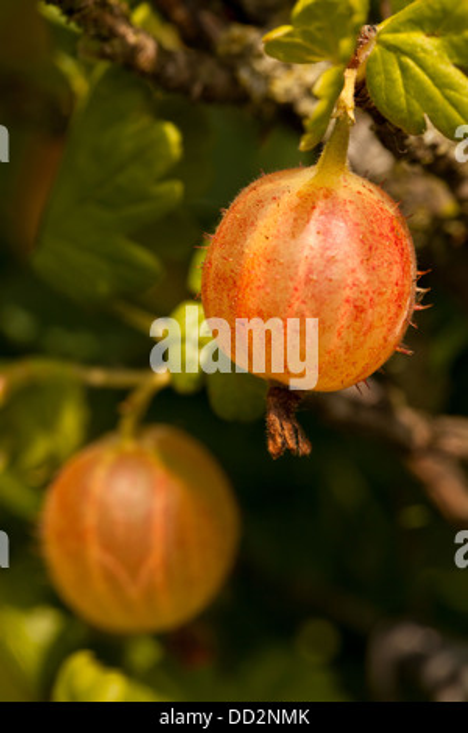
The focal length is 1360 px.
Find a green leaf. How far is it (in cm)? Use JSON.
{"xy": [109, 194], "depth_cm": 16.1}
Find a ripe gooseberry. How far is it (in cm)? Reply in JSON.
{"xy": [314, 265], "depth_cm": 11.5}
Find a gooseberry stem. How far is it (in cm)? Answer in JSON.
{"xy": [339, 133], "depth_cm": 11.7}
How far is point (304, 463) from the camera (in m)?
0.21
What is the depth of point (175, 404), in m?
0.21
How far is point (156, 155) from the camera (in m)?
0.15
